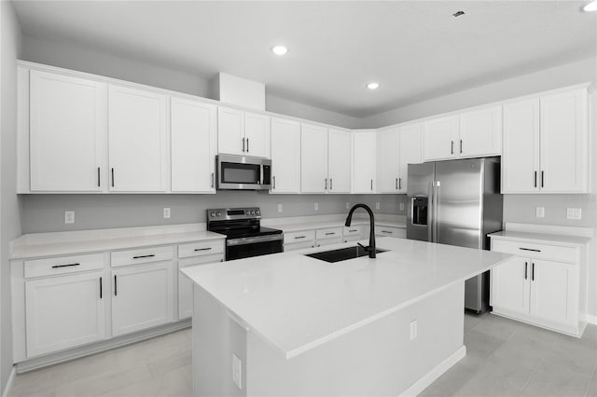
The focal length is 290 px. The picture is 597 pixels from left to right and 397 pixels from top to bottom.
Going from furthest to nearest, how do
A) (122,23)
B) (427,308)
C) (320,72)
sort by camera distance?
(320,72)
(122,23)
(427,308)

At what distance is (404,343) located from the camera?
1.91m

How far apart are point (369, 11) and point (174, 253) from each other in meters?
2.74

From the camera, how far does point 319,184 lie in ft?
14.6

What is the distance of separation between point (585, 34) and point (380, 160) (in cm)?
260

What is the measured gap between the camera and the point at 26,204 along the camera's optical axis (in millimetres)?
2631

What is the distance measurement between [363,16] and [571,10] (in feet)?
5.31

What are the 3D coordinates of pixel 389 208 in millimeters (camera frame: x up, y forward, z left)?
(-168, 5051, -1564)

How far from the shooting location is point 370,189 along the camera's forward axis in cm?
481

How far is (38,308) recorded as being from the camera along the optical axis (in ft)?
7.36

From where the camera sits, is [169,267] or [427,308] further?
[169,267]

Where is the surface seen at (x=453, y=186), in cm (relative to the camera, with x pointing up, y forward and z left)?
(14, 349, -185)

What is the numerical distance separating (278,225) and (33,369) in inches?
113

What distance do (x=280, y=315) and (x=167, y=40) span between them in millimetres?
2815

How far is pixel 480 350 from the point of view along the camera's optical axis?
101 inches

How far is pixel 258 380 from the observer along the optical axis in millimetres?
1237

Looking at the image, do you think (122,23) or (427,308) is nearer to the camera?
(427,308)

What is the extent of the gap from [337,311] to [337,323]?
10cm

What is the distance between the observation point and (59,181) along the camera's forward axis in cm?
253

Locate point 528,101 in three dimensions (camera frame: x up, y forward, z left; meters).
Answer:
(1.07, 3.22, -2.52)

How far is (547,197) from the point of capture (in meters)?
3.34

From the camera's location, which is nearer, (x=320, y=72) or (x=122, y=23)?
(x=122, y=23)

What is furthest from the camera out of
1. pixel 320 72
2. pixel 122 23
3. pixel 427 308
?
pixel 320 72
